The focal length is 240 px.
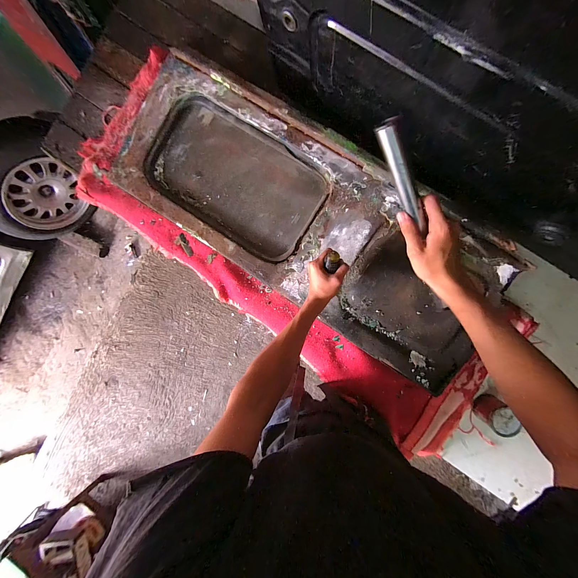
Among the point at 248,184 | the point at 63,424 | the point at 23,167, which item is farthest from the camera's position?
the point at 63,424

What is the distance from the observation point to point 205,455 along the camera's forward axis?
27.6cm

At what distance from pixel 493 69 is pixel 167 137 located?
2.172 feet

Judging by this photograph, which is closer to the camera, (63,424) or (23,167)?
(23,167)

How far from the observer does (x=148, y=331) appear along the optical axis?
55.58 inches

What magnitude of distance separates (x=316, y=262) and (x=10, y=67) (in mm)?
1466

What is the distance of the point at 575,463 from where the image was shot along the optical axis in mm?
254

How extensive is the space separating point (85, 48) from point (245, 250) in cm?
78.0

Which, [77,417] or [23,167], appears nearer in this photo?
[23,167]

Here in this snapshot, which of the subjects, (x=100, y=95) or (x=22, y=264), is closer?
(x=100, y=95)

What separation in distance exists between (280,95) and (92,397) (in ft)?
5.962

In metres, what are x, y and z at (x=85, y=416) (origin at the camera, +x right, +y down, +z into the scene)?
(-1.217, 0.761, 1.452)

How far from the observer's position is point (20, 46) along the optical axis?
945 millimetres

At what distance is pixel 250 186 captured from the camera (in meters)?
0.621

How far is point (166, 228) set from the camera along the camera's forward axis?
2.278ft

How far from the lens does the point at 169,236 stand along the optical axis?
2.276 feet

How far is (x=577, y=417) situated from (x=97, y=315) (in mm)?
2000

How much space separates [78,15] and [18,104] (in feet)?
1.992

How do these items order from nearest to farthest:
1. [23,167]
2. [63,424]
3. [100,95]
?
[100,95]
[23,167]
[63,424]

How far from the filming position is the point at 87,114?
0.710 m

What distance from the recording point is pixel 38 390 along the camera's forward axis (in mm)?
1591

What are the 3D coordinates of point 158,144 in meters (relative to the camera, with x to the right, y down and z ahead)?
(-0.337, -0.372, 0.626)

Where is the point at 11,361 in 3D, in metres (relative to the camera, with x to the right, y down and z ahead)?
(-1.900, 0.498, 1.668)
